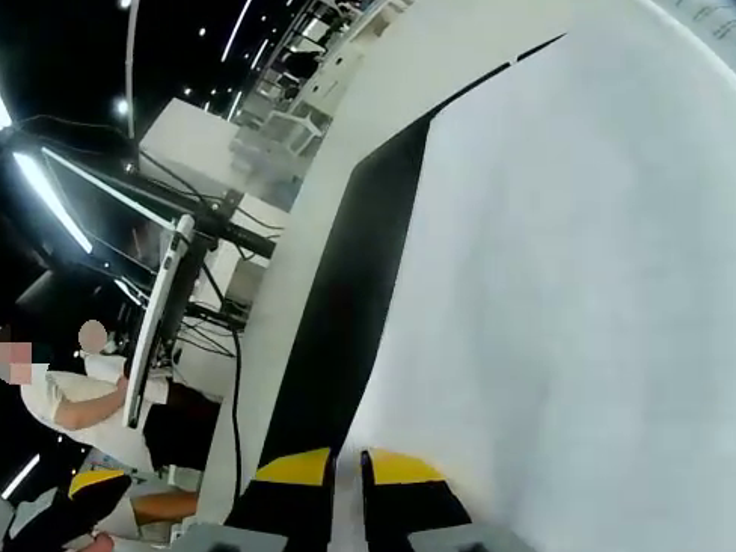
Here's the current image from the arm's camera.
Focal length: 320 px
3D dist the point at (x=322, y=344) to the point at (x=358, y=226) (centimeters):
8.6
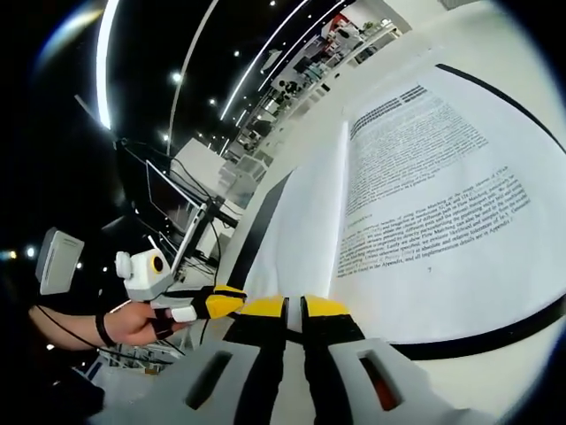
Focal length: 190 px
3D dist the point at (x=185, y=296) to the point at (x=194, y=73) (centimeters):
416.1
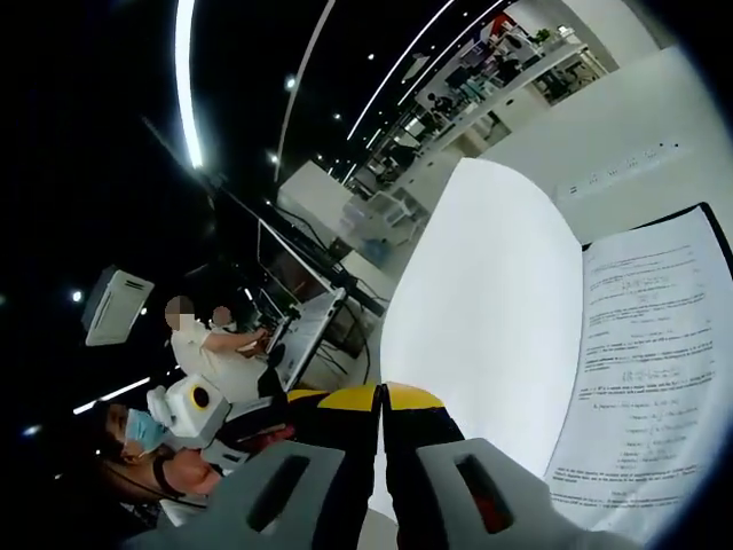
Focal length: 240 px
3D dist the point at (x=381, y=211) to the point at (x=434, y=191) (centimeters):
102.4
